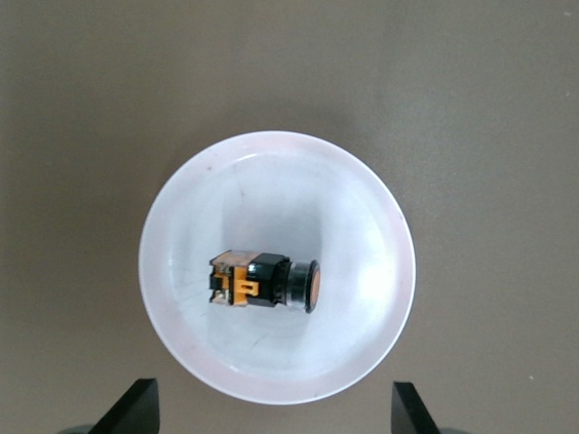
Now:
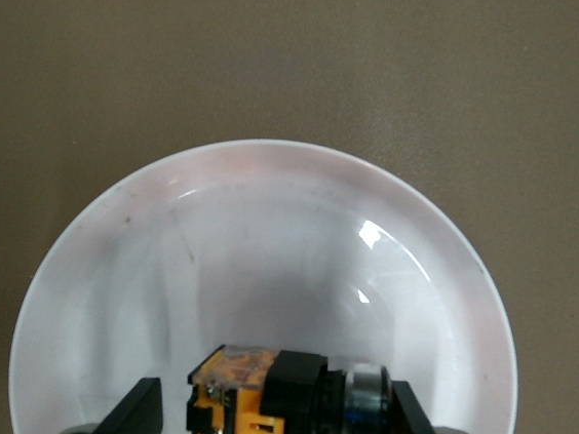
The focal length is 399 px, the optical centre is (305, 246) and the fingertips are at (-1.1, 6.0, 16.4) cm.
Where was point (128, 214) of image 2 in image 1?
[210, 165]
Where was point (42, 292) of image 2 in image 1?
[159, 206]
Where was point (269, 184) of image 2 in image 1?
[291, 157]
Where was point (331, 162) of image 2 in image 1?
[327, 149]
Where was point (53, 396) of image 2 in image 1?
[159, 265]
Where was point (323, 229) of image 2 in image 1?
[319, 186]
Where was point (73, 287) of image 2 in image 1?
[175, 205]
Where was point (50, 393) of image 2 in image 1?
[158, 263]
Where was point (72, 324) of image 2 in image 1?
[172, 226]
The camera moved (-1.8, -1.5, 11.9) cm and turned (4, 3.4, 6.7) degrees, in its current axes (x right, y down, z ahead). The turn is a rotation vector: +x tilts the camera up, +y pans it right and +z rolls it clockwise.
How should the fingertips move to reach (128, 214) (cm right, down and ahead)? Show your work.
Same point in image 1: (210, 165)
Lens distortion: small
Corrected for the turn = (210, 165) rotated by (-4, -3.4, -6.7) degrees = (179, 206)
Parallax in x = 179 − 128 = 51 px
Pixels from centre = 179 − 305 = -126 px
Depth = (focal length × move right − pixels from centre × move ahead) / parallax = (399 × (-1.8) − (-126) × 11.9) / 51 = (-718.2 − (-1499.4)) / 51 = 781.2 / 51 = 15.3 cm
Right of the camera = (x − centre x) × depth / focal length = (128 − 305) × 15.3 / 399 = -6.8 cm
Down from the camera = (y − centre y) × depth / focal length = (214 − 246) × 15.3 / 399 = -1.2 cm
Offset = (right, down, depth) − fingertips = (-6.8, -1.2, 15.3) − (-1.1, 6.0, 16.4) = (-5.7, -7.2, -1.1) cm
Between the fingers? no
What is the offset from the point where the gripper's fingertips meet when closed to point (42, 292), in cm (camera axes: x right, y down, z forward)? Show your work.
Same point in image 1: (159, 206)
Lens distortion: small
Corrected for the turn = (159, 206) rotated by (-4, -3.4, -6.7) degrees = (130, 252)
Parallax in x = 130 − 42 = 88 px
Pixels from centre = 130 − 305 = -175 px
Depth = (focal length × move right − pixels from centre × move ahead) / parallax = (399 × (-1.8) − (-175) × 11.9) / 88 = (-718.2 − (-2082.5)) / 88 = 1364.3 / 88 = 15.5 cm
Right of the camera = (x − centre x) × depth / focal length = (42 − 305) × 15.5 / 399 = -10.2 cm
Down from the camera = (y − centre y) × depth / focal length = (292 − 246) × 15.5 / 399 = 1.8 cm
Offset = (right, down, depth) − fingertips = (-10.2, 1.8, 15.5) − (-1.1, 6.0, 16.4) = (-9.1, -4.2, -0.9) cm
Between the fingers? no
